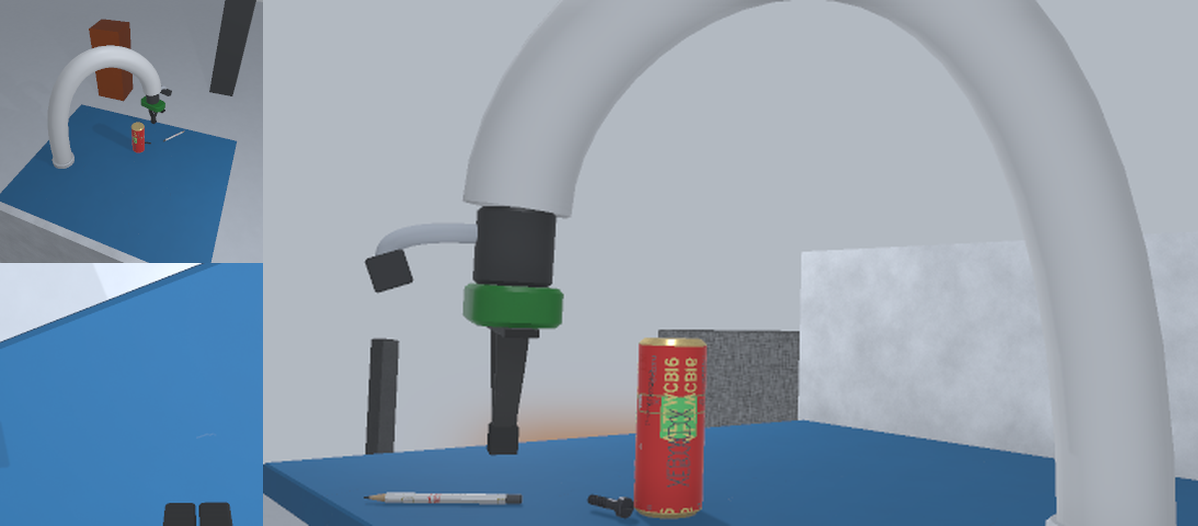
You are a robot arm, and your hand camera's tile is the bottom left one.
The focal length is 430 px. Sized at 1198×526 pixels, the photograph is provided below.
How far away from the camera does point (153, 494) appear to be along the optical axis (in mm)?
182

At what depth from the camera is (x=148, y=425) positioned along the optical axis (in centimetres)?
17.4

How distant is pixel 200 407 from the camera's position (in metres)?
0.17

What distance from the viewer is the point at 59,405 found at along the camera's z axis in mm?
175

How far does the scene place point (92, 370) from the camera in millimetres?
170

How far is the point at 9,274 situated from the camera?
2.958 feet
